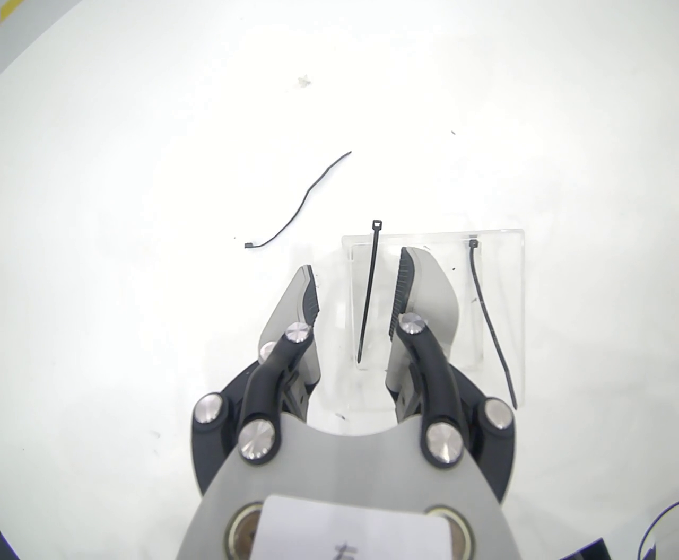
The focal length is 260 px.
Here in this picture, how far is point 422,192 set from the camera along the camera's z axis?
16.9cm

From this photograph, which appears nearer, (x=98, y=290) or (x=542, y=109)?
(x=542, y=109)

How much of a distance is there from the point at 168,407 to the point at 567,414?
0.289m

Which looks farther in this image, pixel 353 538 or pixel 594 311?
pixel 594 311

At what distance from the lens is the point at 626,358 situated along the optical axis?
0.540 ft

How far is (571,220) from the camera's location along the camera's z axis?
0.164 meters

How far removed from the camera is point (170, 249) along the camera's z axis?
17.9cm

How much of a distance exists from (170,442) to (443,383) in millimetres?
227

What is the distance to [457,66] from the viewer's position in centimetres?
16.4

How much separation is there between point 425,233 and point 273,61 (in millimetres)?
159

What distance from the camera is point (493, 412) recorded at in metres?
0.070

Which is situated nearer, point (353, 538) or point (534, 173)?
point (353, 538)

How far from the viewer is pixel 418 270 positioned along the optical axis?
103 millimetres

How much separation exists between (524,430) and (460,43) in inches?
10.48

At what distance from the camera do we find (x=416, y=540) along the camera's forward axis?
0.045 meters

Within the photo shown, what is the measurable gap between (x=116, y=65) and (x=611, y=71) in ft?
1.179

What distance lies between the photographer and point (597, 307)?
6.47 inches

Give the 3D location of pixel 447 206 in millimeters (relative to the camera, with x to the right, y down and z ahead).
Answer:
(65, -41, 168)

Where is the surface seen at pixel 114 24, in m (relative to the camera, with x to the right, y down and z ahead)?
(-0.188, -0.193, 0.173)

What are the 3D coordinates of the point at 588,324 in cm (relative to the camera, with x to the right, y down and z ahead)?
(15.9, 3.8, 16.5)

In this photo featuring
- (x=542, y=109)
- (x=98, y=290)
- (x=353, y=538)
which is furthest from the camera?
(x=98, y=290)

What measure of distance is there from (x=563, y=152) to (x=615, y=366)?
0.148 metres

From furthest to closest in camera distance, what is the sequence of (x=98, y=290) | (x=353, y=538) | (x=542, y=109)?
(x=98, y=290) → (x=542, y=109) → (x=353, y=538)
